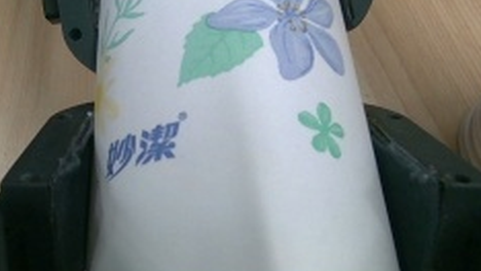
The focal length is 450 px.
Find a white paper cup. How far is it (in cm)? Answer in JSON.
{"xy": [241, 245], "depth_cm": 6.3}
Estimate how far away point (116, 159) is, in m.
0.08
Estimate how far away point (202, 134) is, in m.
0.07
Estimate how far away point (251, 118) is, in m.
0.07
